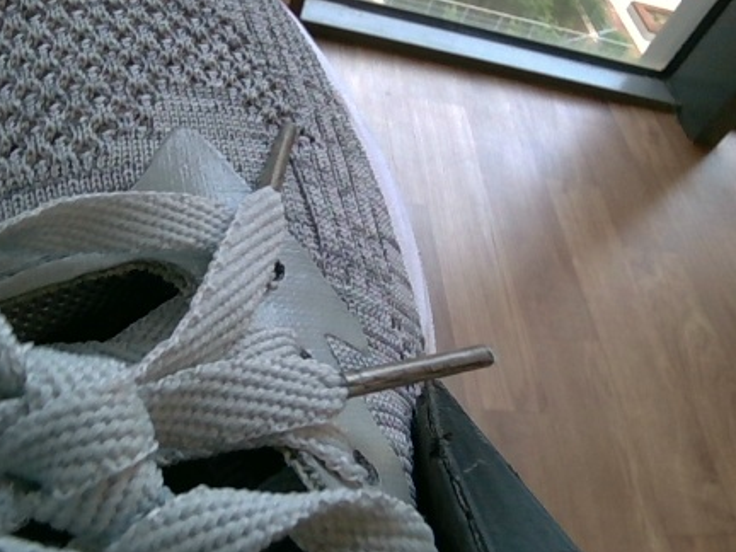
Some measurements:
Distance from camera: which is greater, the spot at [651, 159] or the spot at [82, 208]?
spot at [651, 159]
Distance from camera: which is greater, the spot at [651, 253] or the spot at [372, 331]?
spot at [651, 253]
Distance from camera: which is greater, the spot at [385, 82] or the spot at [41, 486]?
spot at [385, 82]
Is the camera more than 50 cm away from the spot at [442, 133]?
Yes
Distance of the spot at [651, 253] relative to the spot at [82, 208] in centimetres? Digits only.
101.1
